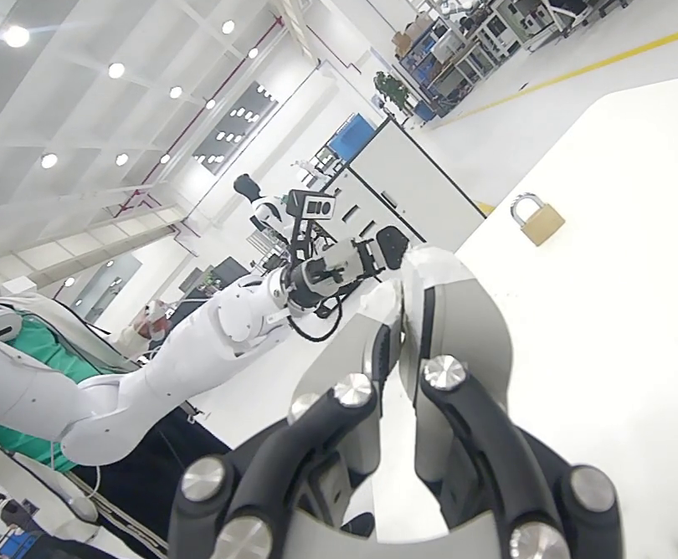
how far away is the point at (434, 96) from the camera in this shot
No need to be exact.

The depth is 553 centimeters.

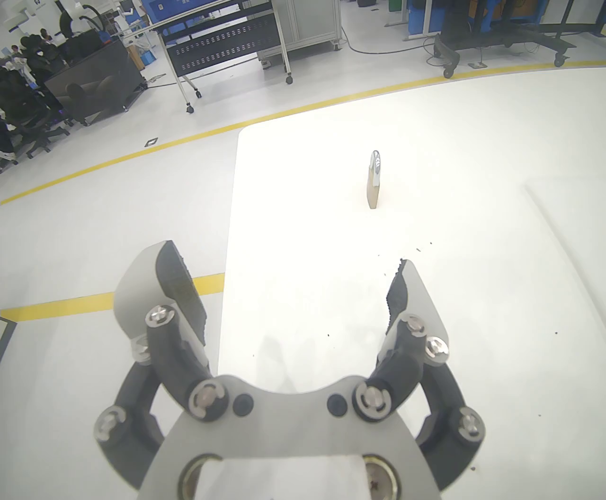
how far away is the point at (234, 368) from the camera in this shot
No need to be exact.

The depth is 24 centimeters.

